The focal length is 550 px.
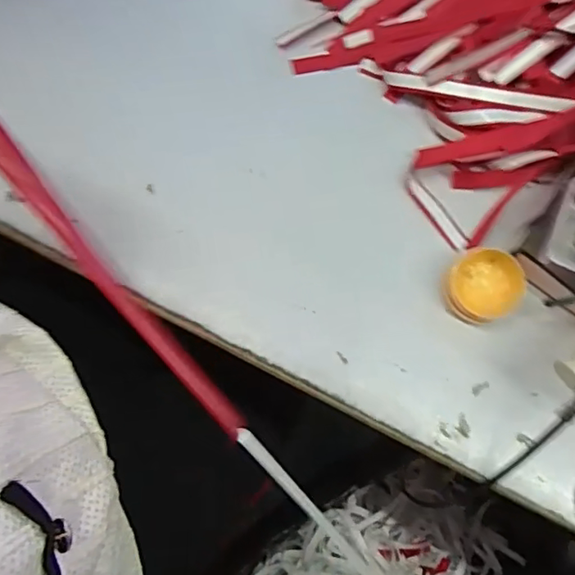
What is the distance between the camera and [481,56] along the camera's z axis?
45.0 centimetres

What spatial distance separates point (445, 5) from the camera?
1.555ft

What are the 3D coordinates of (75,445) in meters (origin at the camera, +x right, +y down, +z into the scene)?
(-0.134, 0.101, 0.350)

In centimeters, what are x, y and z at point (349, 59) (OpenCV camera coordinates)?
(5.4, -20.1, 48.6)

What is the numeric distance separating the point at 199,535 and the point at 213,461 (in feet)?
0.279

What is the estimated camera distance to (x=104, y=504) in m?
0.344

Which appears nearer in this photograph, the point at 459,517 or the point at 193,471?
the point at 193,471

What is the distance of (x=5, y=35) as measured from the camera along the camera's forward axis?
50.8 centimetres

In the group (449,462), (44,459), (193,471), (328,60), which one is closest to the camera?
(44,459)

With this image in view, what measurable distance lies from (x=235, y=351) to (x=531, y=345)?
0.226 meters

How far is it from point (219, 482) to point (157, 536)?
0.293 feet

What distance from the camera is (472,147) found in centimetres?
44.6

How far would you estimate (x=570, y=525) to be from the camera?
0.391 m

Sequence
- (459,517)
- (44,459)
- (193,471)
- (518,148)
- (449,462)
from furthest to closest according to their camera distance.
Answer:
(459,517), (193,471), (518,148), (449,462), (44,459)

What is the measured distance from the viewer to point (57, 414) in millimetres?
363

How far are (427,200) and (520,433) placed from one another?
7.62 inches

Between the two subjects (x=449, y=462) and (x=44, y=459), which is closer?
(x=44, y=459)

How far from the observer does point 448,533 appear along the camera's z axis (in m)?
0.802

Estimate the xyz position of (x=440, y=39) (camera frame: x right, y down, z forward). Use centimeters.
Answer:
(13.1, -21.2, 47.3)

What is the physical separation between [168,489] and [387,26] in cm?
53.3

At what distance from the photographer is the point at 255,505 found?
0.648 m

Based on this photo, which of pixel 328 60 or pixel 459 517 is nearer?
pixel 328 60

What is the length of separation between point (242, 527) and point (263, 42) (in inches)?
20.52
